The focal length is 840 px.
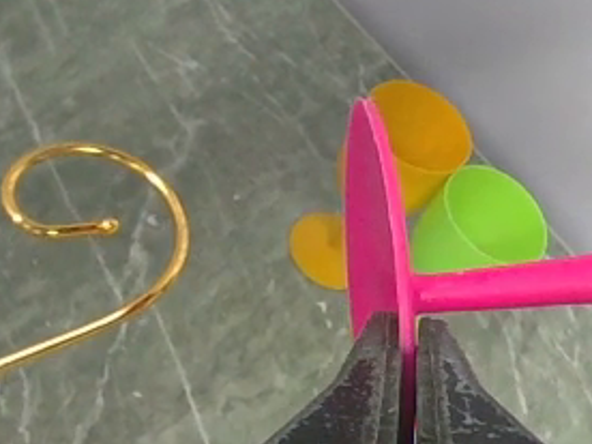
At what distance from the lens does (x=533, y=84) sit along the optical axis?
0.82m

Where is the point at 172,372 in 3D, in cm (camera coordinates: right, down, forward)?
(-8.4, 10.4, 59.9)

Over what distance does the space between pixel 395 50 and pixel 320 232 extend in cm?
30.5

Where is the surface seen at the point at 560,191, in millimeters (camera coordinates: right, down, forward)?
(277, -32, 852)

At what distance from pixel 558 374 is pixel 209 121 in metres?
0.38

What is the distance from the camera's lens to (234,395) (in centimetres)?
60.5

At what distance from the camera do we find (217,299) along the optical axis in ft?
2.11

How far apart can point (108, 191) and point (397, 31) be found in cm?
40.2

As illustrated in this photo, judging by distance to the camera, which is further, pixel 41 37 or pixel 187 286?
pixel 41 37

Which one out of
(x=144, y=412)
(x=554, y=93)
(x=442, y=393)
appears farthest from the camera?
(x=554, y=93)

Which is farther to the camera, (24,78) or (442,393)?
(24,78)

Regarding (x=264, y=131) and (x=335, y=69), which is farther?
(x=335, y=69)

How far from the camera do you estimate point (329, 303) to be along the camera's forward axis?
2.224 feet

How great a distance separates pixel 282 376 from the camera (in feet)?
2.06

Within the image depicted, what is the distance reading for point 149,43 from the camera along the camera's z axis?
0.76 meters

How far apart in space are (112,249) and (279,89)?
0.789ft

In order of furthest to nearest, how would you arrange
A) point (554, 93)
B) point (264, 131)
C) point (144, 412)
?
point (554, 93), point (264, 131), point (144, 412)

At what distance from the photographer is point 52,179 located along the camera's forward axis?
2.126 ft

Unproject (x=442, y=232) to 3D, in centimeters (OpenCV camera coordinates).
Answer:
(9.7, 0.7, 54.9)

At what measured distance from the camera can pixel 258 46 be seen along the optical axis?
0.81m

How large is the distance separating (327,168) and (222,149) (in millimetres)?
97

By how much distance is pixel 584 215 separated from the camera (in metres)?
0.84

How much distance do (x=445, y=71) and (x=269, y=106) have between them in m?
0.23
